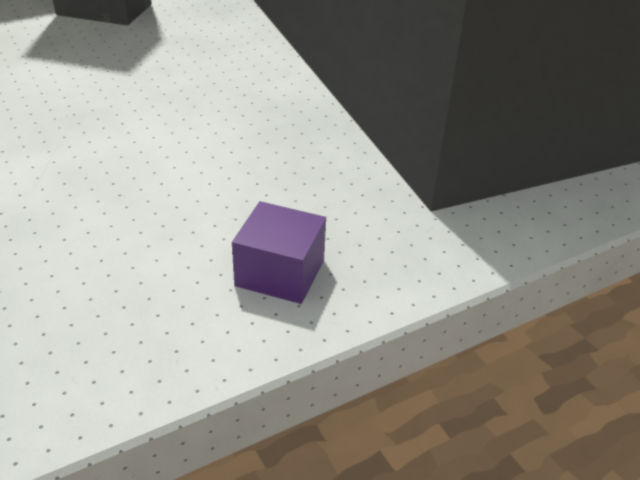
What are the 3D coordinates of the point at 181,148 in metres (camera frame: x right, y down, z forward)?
(-0.067, -0.044, 0.346)

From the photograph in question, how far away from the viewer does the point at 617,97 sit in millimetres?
315

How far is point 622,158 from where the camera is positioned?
0.343m

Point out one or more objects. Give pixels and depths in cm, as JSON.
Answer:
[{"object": "block", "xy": [279, 251], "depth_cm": 25.7}]

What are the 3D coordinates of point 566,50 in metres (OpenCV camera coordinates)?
(0.099, -0.076, 0.286)

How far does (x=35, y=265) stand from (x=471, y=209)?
18.3 centimetres

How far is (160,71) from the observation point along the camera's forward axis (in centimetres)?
40.5

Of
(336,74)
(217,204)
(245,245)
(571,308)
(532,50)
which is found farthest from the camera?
(571,308)

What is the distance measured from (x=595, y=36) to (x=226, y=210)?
0.168 meters

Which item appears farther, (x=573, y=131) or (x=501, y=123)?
(x=573, y=131)

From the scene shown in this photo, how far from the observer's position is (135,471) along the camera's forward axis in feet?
0.751

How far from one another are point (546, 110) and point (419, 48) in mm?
61

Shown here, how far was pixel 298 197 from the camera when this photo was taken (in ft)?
1.046

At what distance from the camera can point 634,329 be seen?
114.5cm

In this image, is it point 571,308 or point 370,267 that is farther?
point 571,308

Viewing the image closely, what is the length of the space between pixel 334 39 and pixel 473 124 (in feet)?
0.368

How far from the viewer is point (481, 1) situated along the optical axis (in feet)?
0.839

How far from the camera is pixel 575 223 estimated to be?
311mm
